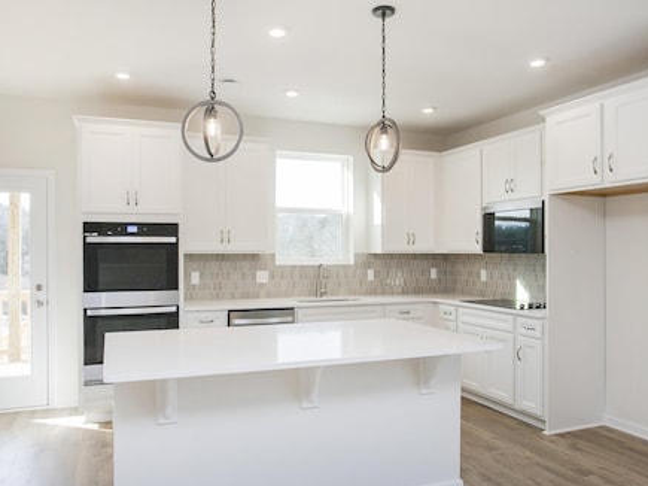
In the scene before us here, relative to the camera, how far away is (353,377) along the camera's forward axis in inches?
112

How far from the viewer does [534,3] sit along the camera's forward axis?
114 inches

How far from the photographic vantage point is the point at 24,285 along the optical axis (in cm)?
448

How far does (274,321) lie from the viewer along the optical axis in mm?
4590

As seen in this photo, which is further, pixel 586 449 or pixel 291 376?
pixel 586 449

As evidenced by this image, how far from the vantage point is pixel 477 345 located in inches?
106

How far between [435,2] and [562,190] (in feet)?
6.08

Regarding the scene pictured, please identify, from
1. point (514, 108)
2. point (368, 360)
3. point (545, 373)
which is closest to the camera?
point (368, 360)

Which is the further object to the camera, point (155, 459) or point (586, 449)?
point (586, 449)

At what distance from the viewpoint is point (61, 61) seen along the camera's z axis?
368 cm

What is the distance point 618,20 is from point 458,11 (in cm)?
94

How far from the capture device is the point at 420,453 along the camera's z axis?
2980 millimetres

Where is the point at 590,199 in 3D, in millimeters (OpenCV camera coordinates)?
(2093, -345, 4290)

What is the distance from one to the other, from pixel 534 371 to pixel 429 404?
1.56m

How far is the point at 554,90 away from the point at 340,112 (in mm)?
1841

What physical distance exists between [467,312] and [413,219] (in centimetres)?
115

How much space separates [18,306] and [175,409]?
9.17 ft

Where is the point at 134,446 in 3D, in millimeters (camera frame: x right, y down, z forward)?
(-848, 910, 2372)

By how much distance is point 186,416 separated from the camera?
97.3 inches

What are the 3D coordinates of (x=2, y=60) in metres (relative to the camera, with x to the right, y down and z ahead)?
(-2.22, -1.26, 3.64)

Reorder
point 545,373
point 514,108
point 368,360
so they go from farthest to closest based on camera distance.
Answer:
point 514,108 > point 545,373 > point 368,360

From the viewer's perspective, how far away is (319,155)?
551 cm
